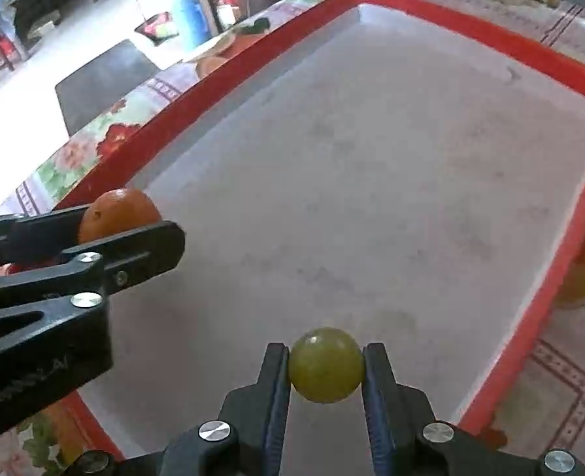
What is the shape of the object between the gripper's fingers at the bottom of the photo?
Round, like a ball
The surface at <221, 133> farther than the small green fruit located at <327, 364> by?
I'd say 119 mm.
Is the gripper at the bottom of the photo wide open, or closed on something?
Closed on something
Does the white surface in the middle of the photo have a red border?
Yes, the white surface has a red border.
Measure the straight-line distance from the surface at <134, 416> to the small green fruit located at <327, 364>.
I'd say 94 mm.
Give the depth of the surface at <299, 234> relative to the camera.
179 mm from the camera.
